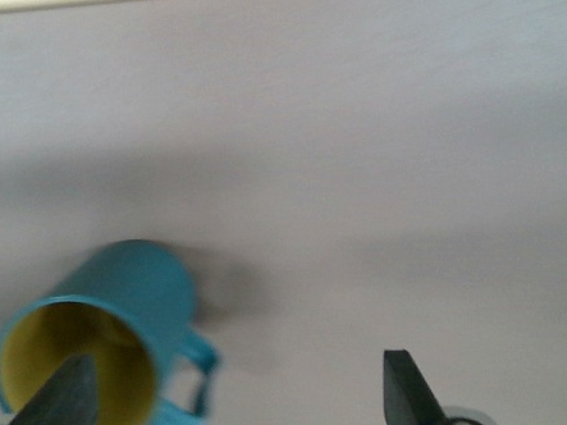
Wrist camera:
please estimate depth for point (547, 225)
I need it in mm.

306 mm

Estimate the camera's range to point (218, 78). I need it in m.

0.287 m

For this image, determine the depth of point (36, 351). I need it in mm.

249 mm

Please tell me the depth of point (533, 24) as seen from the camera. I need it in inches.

11.0 in

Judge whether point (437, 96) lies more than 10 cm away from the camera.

Yes

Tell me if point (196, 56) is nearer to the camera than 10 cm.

No

